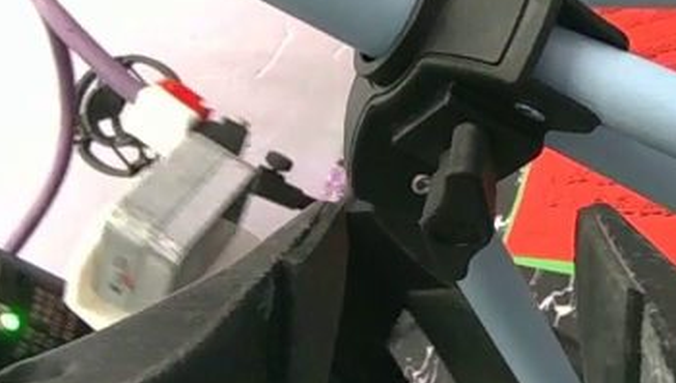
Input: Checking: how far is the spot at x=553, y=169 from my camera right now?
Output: roughly 591 mm
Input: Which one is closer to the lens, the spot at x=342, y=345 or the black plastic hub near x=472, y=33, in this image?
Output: the black plastic hub near x=472, y=33
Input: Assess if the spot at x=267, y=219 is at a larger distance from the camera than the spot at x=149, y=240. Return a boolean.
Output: true
